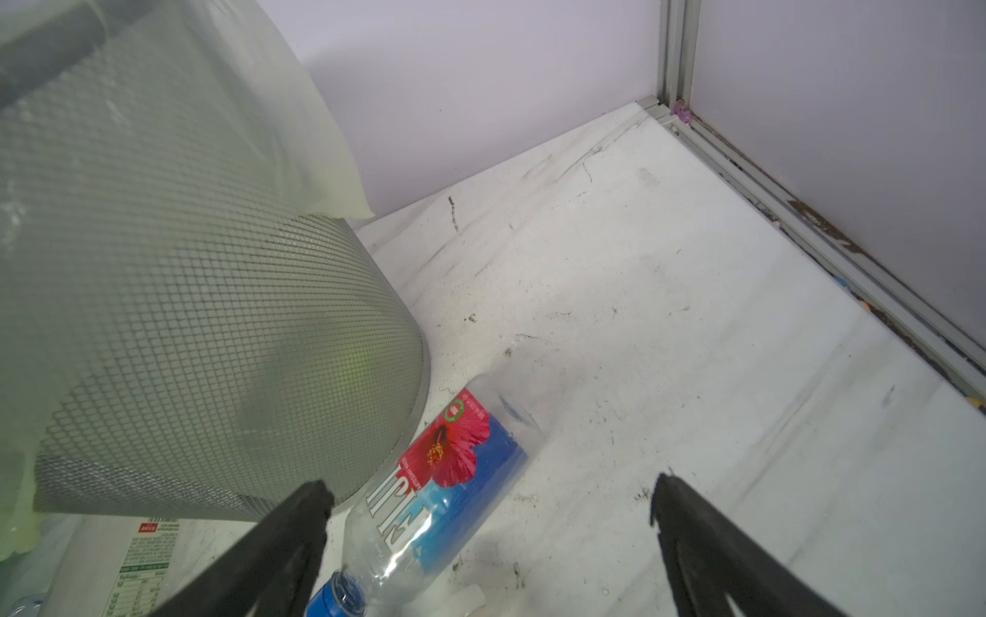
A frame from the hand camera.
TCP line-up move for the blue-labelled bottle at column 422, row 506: left 4 cm, then down 11 cm
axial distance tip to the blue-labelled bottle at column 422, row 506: 7 cm
